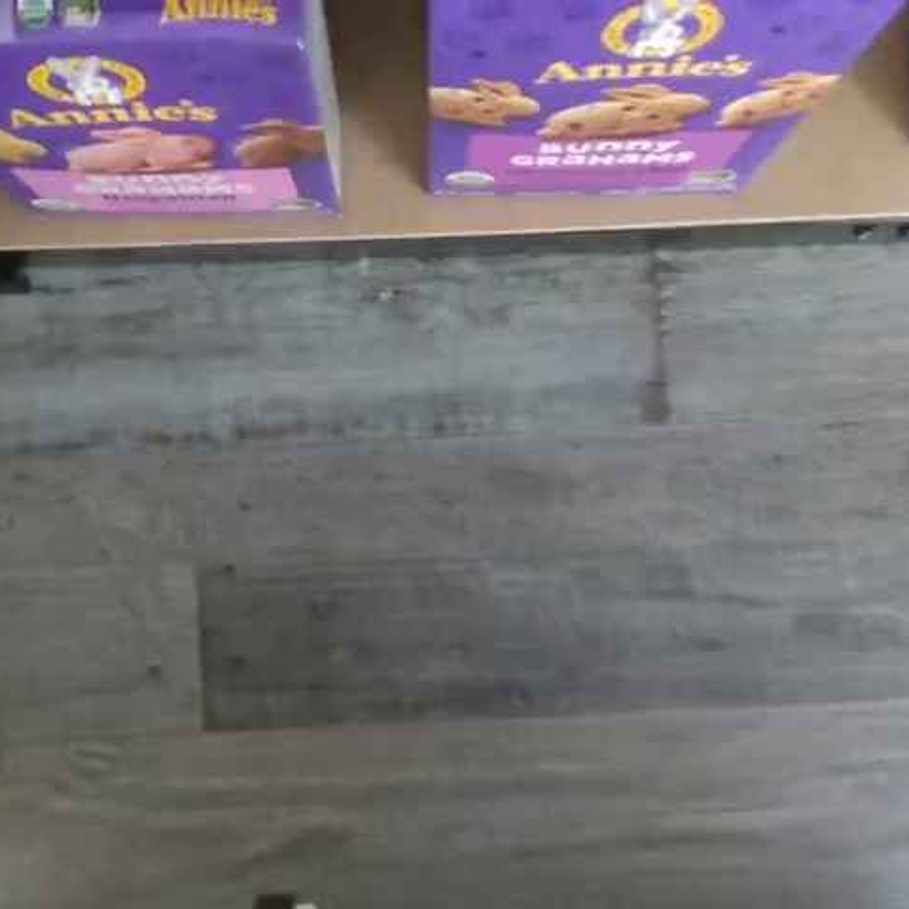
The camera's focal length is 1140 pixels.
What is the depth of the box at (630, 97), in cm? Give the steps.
Actual size ≈ 13.6 cm
Endpoints: (430, 97), (822, 97)
Size in the image = 822 - 430 = 392 px
Distance = focal length · actual size / size in the image = 1140 · 13.6 / 392 = 39.6 cm
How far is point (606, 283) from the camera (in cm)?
58.0
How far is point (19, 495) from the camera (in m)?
0.583
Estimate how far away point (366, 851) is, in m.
0.564
